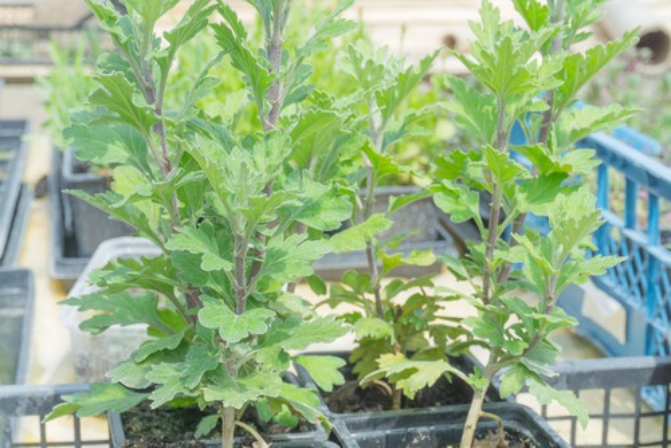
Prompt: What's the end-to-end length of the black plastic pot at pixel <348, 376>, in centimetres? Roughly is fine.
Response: 11 cm

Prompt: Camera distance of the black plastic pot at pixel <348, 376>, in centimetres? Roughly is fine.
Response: 96 cm

